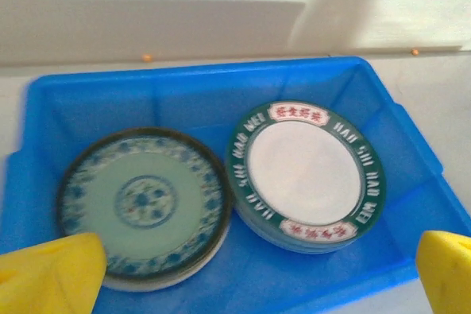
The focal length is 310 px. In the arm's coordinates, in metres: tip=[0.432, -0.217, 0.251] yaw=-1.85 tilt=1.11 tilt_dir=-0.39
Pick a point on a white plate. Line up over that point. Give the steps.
White plate: pixel (306, 172)
Spot straight below the gripper: below the picture
Offset right in the picture ≈ 0.101 m
Offset up in the picture ≈ 0.151 m
Picture right, in the arm's axes = (cos(yaw), sin(yaw)) = (cos(-1.85), sin(-1.85)) = (-0.276, -0.961)
Picture up, in the arm's axes = (-sin(yaw), cos(yaw)) = (0.961, -0.276)
Move = offset right * picture right + offset up * picture up = 0.101 * (-0.276, -0.961) + 0.151 * (0.961, -0.276) = (0.117, -0.139) m
Target = tip + move = (0.432, -0.217) + (0.117, -0.139) = (0.549, -0.356) m
Distance to move = sqrt(0.117^2 + (-0.139)^2) = 0.182 m
Lined up before the move (within 0.02 m)? 0.182 >= 0.02, so no
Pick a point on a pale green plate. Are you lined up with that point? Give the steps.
Pale green plate: pixel (144, 199)
Spot straight below the gripper: below the picture
Offset right in the picture ≈ -0.066 m
Offset up in the picture ≈ 0.097 m
Picture right, in the arm's axes = (cos(yaw), sin(yaw)) = (cos(-1.85), sin(-1.85)) = (-0.276, -0.961)
Picture up, in the arm's axes = (-sin(yaw), cos(yaw)) = (0.961, -0.276)
Move = offset right * picture right + offset up * picture up = -0.066 * (-0.276, -0.961) + 0.097 * (0.961, -0.276) = (0.111, 0.037) m
Target = tip + move = (0.432, -0.217) + (0.111, 0.037) = (0.543, -0.180) m
Distance to move = sqrt(0.111^2 + 0.037^2) = 0.117 m
Lined up (within 0.02 m)? 0.117 >= 0.02, so no
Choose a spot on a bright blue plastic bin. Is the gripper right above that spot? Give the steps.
Bright blue plastic bin: pixel (48, 118)
Spot straight below the gripper: below the picture
Offset right in the picture ≈ -0.154 m
Offset up in the picture ≈ 0.144 m
Picture right, in the arm's axes = (cos(yaw), sin(yaw)) = (cos(-1.85), sin(-1.85)) = (-0.276, -0.961)
Picture up, in the arm's axes = (-sin(yaw), cos(yaw)) = (0.961, -0.276)
Move = offset right * picture right + offset up * picture up = -0.154 * (-0.276, -0.961) + 0.144 * (0.961, -0.276) = (0.181, 0.108) m
Target = tip + move = (0.432, -0.217) + (0.181, 0.108) = (0.613, -0.109) m
Distance to move = sqrt(0.181^2 + 0.108^2) = 0.211 m
Lined up (within 0.02 m)? 0.211 >= 0.02, so no
